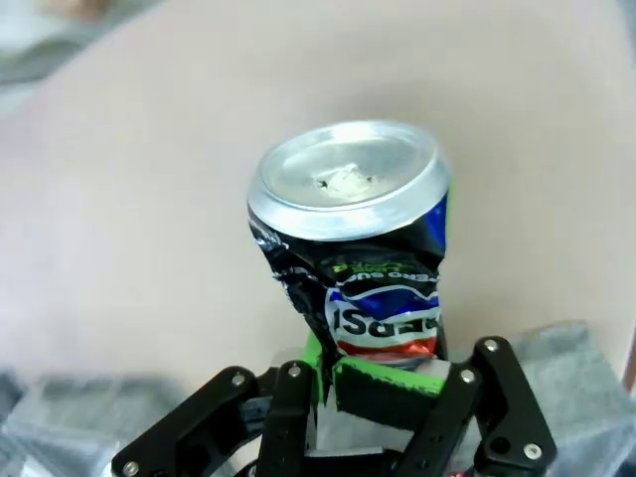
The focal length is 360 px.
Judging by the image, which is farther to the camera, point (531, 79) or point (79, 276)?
point (79, 276)

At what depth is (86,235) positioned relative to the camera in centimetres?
28.3

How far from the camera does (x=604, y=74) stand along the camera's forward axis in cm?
18.0

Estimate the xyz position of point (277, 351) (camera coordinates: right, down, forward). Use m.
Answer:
(-0.038, 0.089, 0.293)

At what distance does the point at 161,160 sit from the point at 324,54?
0.143 metres

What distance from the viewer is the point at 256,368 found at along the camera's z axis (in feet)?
0.995

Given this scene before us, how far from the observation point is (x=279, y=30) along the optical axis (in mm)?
210

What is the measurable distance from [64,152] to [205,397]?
11.09 inches

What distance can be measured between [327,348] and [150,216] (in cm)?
21.3

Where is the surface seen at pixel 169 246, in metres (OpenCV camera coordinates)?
(-0.124, 0.002, 0.275)

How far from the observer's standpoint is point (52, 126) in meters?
0.248

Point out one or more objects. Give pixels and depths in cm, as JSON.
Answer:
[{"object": "crumpled dark blue-black can", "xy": [365, 247], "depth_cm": 9.9}]

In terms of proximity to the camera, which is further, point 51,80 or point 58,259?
point 58,259

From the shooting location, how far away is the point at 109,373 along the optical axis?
0.342 metres

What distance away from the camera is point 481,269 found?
0.807 ft

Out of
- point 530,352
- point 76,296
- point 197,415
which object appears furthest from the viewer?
point 76,296

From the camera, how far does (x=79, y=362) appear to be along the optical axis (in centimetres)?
35.4

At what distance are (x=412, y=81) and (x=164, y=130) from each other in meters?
0.180
